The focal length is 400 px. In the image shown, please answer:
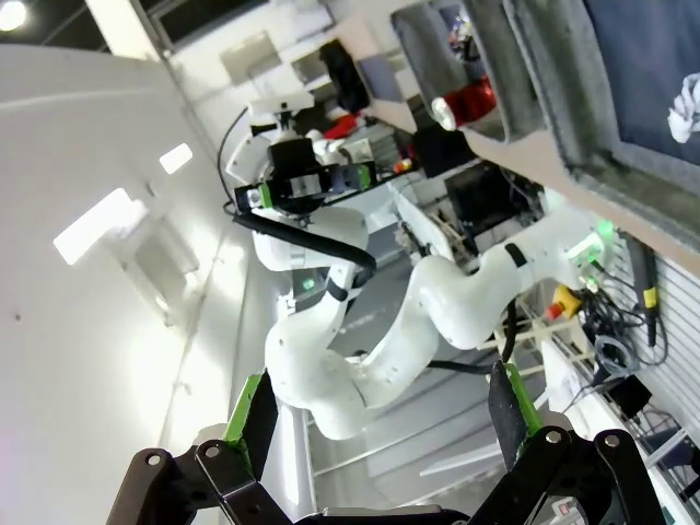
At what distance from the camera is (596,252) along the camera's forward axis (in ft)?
2.332

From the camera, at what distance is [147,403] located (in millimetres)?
1937

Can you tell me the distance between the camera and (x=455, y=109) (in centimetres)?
50.6

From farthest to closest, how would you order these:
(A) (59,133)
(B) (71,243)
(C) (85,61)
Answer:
(C) (85,61), (A) (59,133), (B) (71,243)

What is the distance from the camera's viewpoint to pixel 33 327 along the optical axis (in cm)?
140.6

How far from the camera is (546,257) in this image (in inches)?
29.04

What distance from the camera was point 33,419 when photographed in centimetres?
118.2

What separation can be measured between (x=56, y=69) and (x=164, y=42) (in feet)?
10.738

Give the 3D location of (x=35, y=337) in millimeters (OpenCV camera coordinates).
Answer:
(-1406, 291, 1398)

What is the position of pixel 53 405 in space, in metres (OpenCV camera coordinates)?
(-1.266, 0.569, 1.322)

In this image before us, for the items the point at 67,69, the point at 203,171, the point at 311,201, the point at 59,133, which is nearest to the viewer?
the point at 311,201

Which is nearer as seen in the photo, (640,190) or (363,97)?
(640,190)

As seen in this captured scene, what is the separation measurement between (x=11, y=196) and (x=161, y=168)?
212.7cm

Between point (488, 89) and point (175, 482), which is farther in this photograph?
point (488, 89)

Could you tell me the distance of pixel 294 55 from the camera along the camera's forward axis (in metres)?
5.177

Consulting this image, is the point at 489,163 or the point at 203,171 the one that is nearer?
the point at 489,163

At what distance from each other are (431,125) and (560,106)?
145.0cm

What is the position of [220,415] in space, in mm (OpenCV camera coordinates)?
(-878, 982, 2560)

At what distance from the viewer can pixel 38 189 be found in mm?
1771

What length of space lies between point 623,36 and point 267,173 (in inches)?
16.73

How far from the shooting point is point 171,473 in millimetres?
90

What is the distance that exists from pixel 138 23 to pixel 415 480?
6.728 m

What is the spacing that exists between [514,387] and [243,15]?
624.0cm
